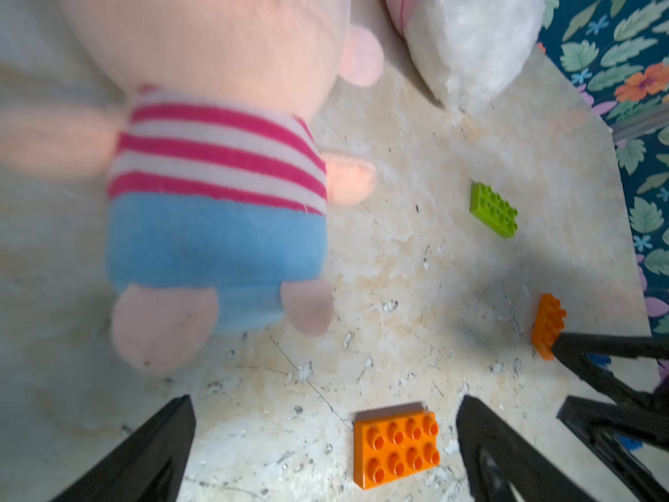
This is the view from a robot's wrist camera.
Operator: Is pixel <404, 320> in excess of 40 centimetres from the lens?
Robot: no
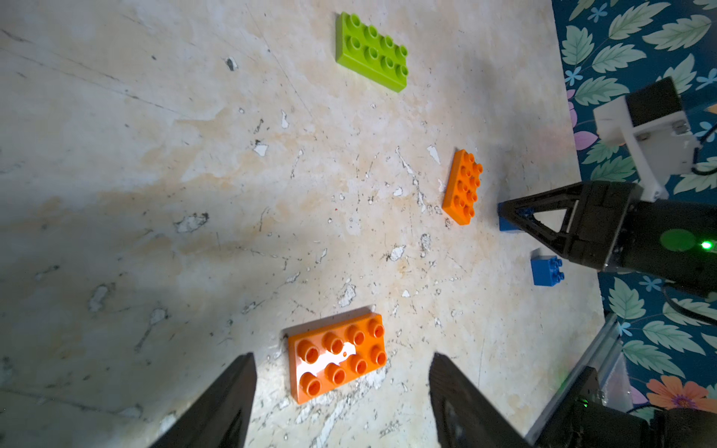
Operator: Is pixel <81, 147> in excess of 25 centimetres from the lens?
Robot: no
